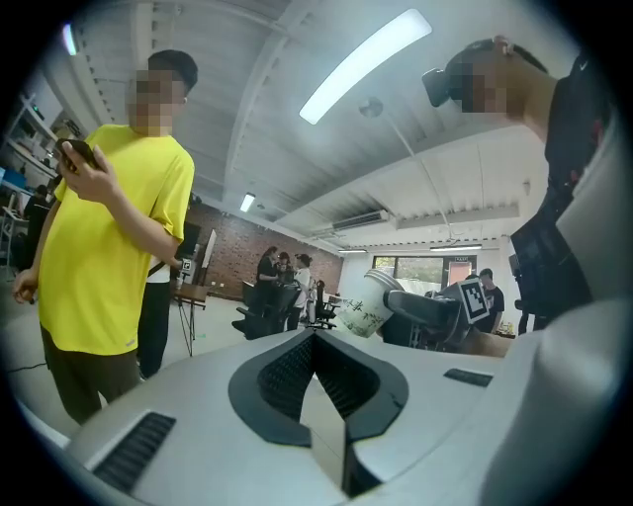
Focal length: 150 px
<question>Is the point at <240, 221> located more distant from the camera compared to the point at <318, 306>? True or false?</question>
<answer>true</answer>
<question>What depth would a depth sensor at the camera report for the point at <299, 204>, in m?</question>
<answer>3.40</answer>
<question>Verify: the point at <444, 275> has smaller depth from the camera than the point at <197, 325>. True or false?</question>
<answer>false</answer>
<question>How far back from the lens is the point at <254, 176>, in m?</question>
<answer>2.75</answer>
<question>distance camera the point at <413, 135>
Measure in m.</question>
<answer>1.27</answer>
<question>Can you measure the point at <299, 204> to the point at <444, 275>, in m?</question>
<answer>4.72</answer>
